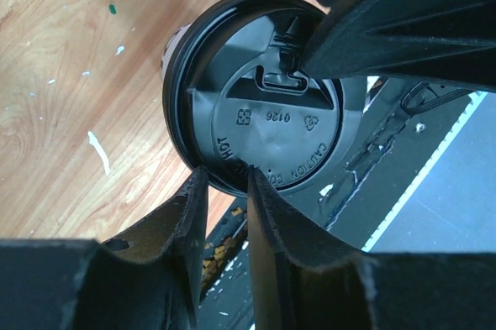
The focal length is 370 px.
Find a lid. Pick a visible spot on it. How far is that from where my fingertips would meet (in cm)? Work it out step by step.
Where the fingertips would meet: pixel (227, 174), depth: about 14.9 cm
Lid: pixel (260, 116), depth: about 14.5 cm
Ahead = object depth - fingertip depth = 14.5 - 14.9 = -0.4 cm
Right of the fingertips: about 1.3 cm
Down from the fingertips: about -2.4 cm
Straight-line distance = sqrt(ahead^2 + right^2 + down^2) = sqrt((-0.4)^2 + 1.3^2 + (-2.4)^2) = 2.8 cm
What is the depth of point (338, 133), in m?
0.16
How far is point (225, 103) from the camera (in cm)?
13.9
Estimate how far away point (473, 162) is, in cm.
37.8
